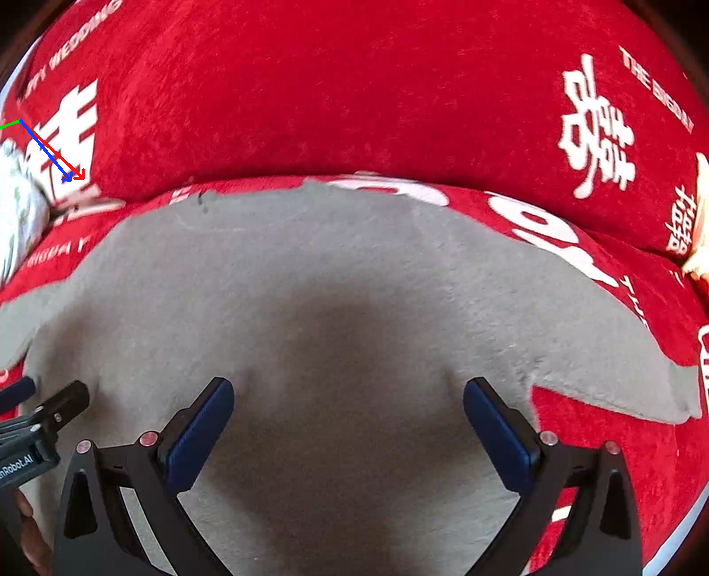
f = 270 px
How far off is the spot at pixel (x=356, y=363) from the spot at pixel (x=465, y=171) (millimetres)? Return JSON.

{"result_mm": 263}

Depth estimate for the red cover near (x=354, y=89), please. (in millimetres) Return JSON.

{"result_mm": 207}

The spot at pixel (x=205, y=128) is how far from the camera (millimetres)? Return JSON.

{"result_mm": 239}

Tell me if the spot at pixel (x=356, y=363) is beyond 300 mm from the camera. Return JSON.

{"result": false}

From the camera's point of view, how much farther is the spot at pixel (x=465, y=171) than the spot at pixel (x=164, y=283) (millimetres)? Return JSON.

{"result_mm": 88}

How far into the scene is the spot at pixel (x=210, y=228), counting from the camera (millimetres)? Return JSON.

{"result_mm": 230}

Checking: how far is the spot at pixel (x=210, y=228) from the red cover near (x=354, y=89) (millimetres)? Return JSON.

{"result_mm": 196}

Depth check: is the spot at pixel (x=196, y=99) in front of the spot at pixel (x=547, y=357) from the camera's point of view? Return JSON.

{"result": false}

